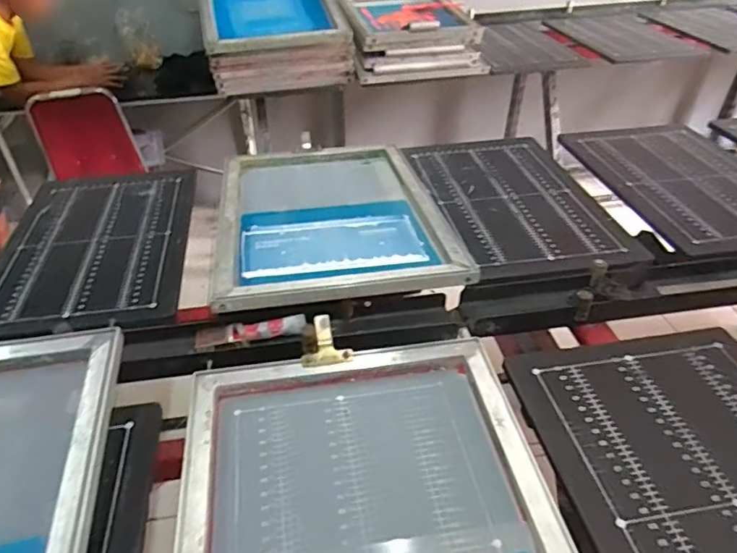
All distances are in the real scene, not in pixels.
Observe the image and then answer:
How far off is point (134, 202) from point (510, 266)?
934mm

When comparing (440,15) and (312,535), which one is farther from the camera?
(440,15)

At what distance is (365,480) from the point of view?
732 mm

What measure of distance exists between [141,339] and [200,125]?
2061 millimetres

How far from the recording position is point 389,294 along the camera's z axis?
968 millimetres

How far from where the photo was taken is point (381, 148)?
1498 millimetres

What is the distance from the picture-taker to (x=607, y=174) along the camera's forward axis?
146.3cm

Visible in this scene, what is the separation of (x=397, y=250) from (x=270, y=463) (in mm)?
502

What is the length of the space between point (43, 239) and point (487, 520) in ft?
3.691

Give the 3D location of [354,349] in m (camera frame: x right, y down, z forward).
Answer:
(-0.025, 0.123, 0.888)

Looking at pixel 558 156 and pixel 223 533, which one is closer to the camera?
pixel 223 533

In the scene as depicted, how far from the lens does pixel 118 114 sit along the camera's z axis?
6.997 feet

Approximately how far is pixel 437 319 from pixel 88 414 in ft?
1.959

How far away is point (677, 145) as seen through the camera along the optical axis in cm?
157.1

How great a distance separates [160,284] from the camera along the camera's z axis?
1084 millimetres

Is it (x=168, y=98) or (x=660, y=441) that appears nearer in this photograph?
(x=660, y=441)

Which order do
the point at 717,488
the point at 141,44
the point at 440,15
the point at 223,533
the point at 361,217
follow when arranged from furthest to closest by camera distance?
the point at 141,44 > the point at 440,15 > the point at 361,217 > the point at 717,488 > the point at 223,533

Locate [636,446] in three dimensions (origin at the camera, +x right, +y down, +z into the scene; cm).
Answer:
(38.4, 24.4, 78.3)

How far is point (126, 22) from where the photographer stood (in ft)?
7.779

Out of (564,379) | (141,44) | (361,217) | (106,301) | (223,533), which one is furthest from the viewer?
(141,44)

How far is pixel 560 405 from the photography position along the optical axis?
2.740 ft

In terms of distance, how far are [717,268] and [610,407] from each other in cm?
48.0

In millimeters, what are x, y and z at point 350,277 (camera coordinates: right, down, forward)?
(-34, 2, 965)
